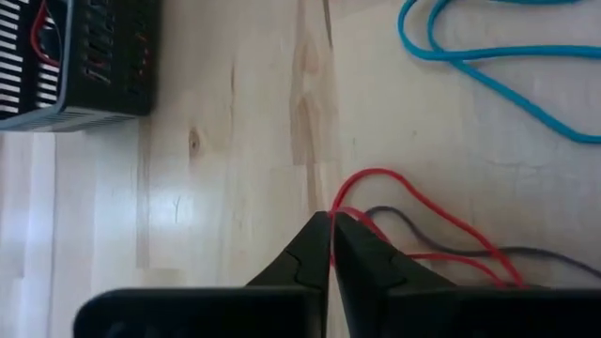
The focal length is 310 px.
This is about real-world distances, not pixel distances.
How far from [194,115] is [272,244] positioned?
0.278 feet

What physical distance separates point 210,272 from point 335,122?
3.79 inches

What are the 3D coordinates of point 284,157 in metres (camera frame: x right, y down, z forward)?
(-0.009, -0.007, 0.140)

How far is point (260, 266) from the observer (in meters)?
0.140

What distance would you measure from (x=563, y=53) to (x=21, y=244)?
352 millimetres

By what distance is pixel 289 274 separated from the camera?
0.204 feet

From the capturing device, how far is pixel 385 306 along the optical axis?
0.188ft

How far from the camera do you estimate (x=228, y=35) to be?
6.43 inches

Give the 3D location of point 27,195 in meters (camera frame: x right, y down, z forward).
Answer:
(-0.222, 0.019, 0.243)

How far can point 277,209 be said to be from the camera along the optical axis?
13.9 cm

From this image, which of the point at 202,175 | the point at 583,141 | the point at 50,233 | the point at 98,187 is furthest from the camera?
the point at 50,233

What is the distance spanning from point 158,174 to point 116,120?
0.047 metres

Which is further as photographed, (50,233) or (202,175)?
(50,233)

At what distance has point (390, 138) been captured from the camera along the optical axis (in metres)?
0.120

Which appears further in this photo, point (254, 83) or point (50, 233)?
point (50, 233)

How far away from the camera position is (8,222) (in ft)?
0.826

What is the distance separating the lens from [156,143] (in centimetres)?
18.1
